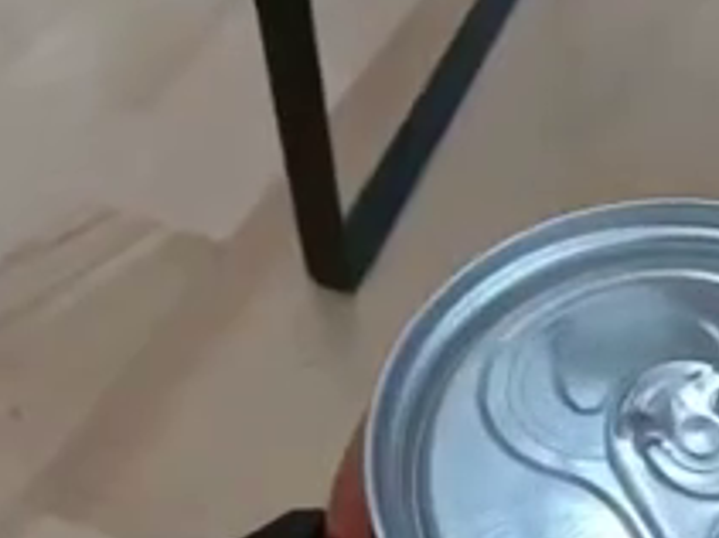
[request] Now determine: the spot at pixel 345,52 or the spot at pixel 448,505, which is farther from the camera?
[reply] spot at pixel 345,52
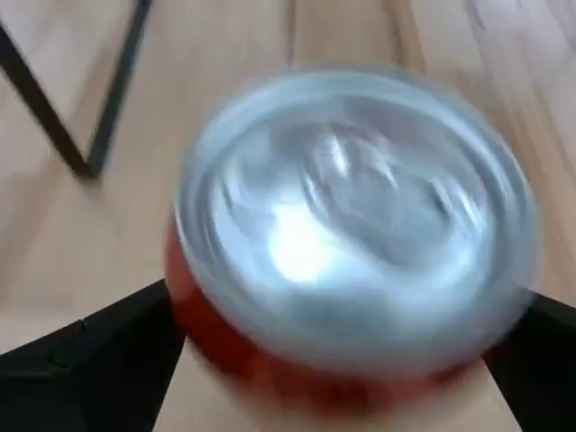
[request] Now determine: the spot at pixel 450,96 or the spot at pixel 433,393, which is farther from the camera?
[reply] spot at pixel 450,96
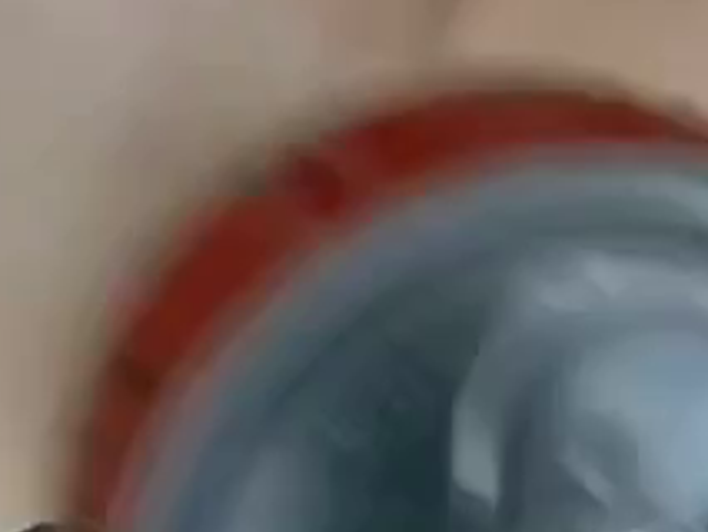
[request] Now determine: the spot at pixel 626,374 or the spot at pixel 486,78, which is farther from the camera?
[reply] spot at pixel 486,78
